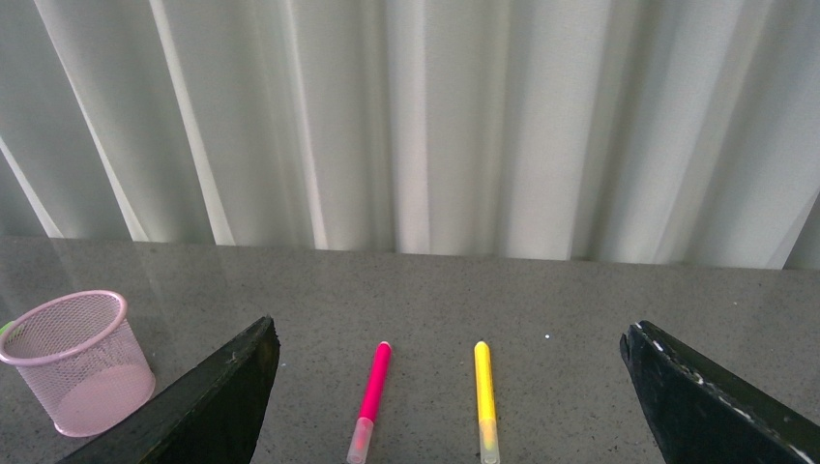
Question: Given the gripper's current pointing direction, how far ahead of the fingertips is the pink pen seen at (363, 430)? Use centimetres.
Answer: 16.4 centimetres

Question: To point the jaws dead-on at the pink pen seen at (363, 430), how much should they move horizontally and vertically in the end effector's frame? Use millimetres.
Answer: left by 53 millimetres; down by 265 millimetres

